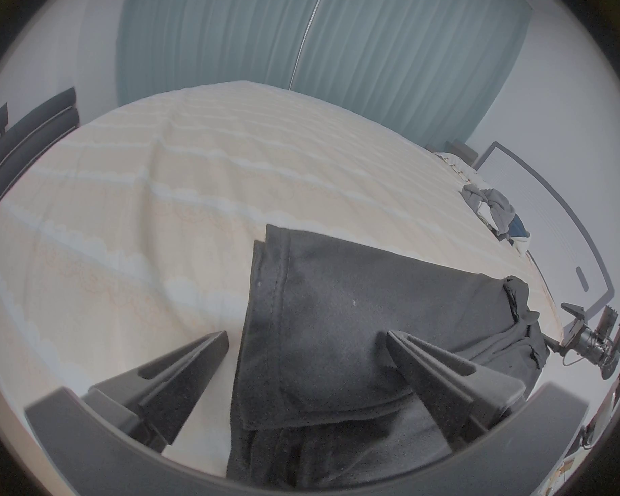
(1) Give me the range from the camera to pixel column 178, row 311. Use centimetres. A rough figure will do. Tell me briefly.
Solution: 8 cm, roughly.
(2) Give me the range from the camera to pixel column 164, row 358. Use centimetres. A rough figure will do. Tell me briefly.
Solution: 5 cm, roughly.
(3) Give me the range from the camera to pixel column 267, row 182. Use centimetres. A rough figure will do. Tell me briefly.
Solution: 17 cm, roughly.
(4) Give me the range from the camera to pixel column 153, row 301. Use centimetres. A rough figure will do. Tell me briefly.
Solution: 7 cm, roughly.
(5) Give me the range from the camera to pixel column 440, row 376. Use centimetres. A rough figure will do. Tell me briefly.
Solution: 5 cm, roughly.
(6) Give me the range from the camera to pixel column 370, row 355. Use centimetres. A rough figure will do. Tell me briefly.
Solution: 9 cm, roughly.
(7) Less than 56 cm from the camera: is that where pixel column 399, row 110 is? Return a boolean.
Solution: False
